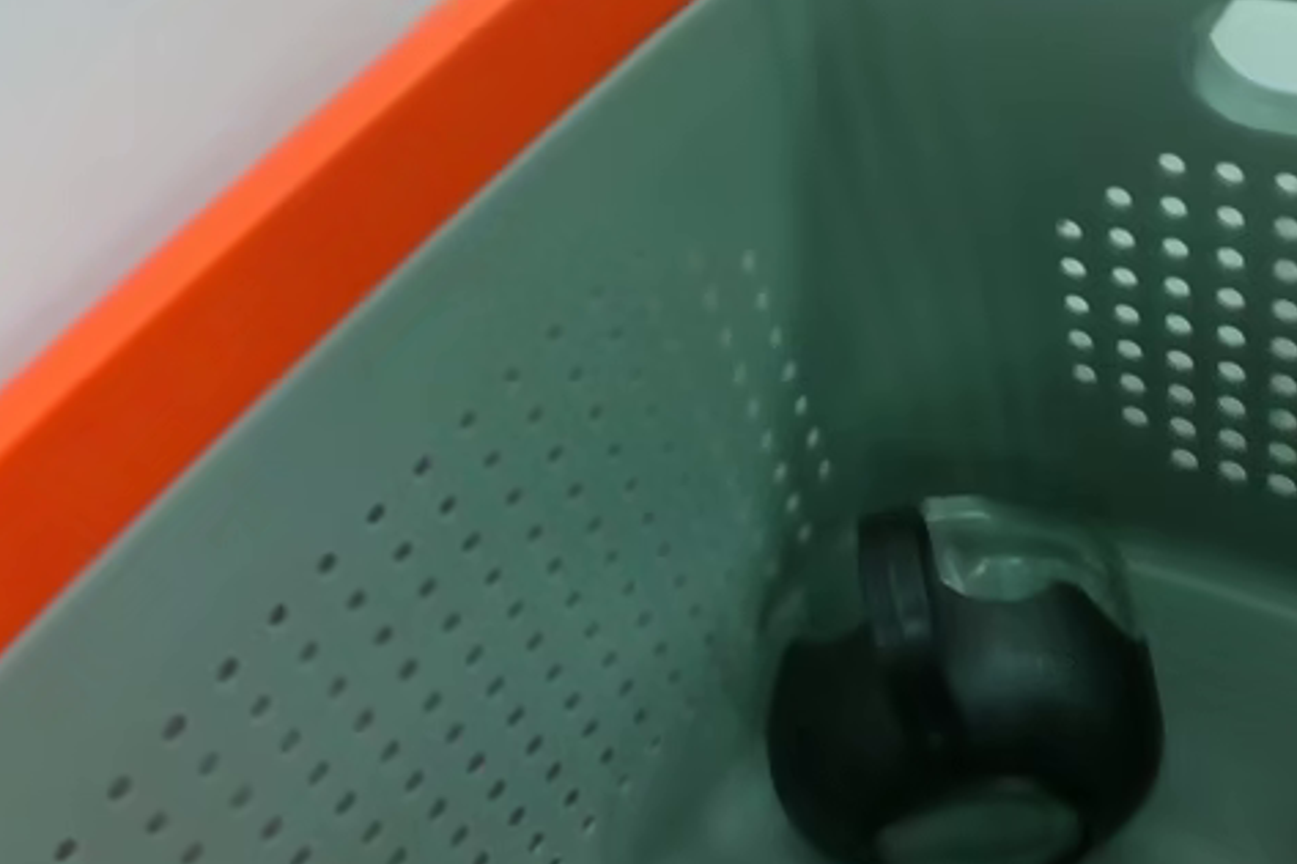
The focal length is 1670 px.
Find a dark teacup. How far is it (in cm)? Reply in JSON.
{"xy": [961, 706], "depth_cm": 30.4}
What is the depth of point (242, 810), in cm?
24.6
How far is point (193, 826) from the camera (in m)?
0.240
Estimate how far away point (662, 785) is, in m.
0.339
